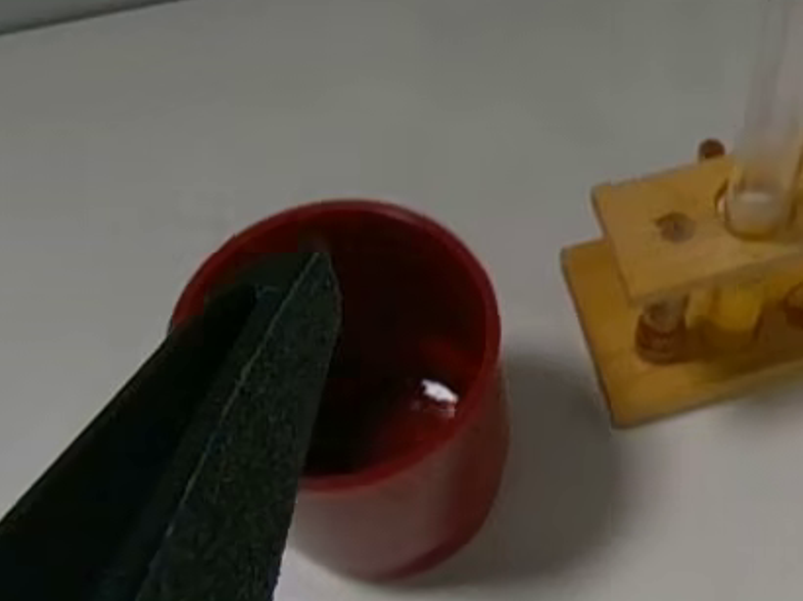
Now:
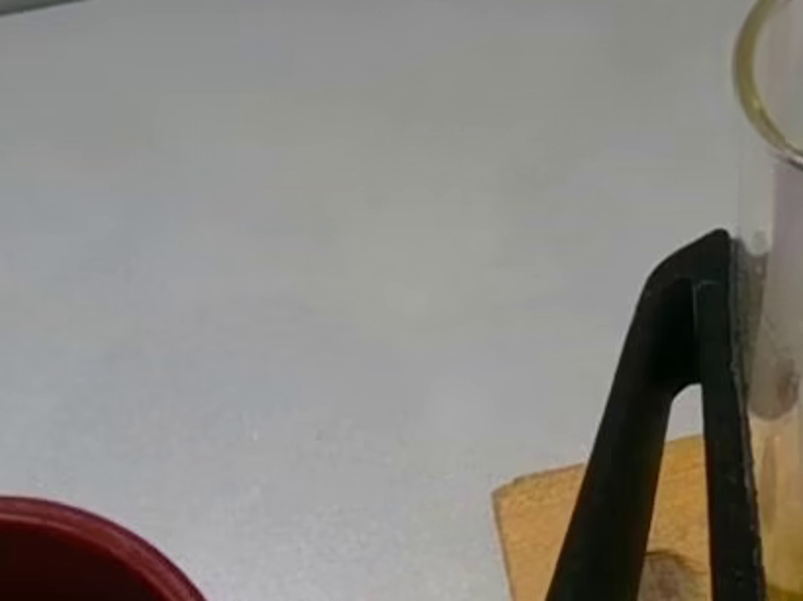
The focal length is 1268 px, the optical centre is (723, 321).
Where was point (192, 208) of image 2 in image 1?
[332, 111]
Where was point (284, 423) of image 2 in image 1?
hidden
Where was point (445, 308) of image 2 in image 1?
[502, 164]
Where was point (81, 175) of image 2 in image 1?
[254, 93]
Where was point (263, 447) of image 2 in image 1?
hidden
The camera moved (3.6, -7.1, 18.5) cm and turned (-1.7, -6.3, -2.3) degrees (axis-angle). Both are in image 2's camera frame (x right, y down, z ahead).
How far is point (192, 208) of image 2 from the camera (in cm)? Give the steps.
In image 1: (332, 111)
Lens distortion: small
Corrected for the turn = (332, 111) rotated by (1.7, 6.3, 2.3) degrees = (488, 66)
Disparity in x = 488 - 192 = 296 px
Pixels from centre = 488 - 723 = -235 px
Depth = (focal length * move right - pixels from centre * move ahead) / disparity = (1268 * 3.6 - (-235) * 18.5) / 296 = (4564.8 - (-4347.5)) / 296 = 8912.3 / 296 = 30.1 cm
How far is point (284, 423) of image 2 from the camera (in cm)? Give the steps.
In image 1: hidden, so can't triangulate
Depth: about 27.4 cm
